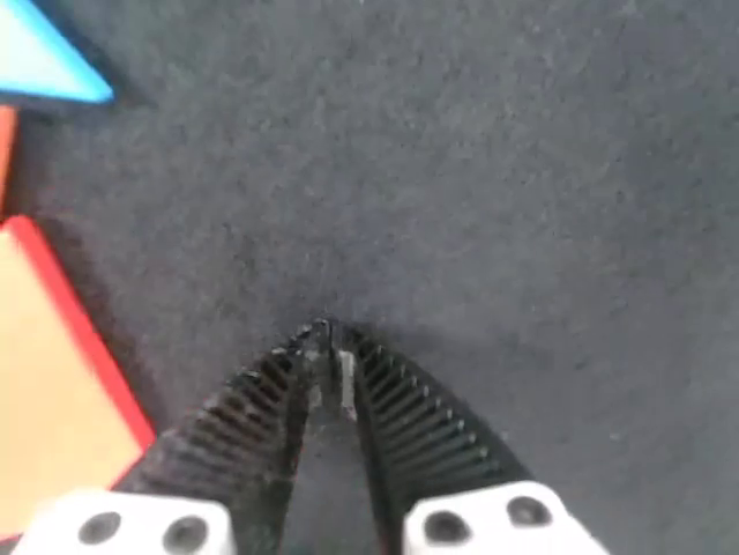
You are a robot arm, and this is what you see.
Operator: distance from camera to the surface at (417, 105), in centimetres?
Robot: 10.6 cm
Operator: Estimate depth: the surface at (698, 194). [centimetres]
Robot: 12.1 cm
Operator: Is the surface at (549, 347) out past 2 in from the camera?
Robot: yep
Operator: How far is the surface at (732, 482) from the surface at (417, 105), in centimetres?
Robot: 15.4 cm
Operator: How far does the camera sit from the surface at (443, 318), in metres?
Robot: 0.126 m
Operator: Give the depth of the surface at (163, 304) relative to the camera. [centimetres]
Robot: 11.6 cm
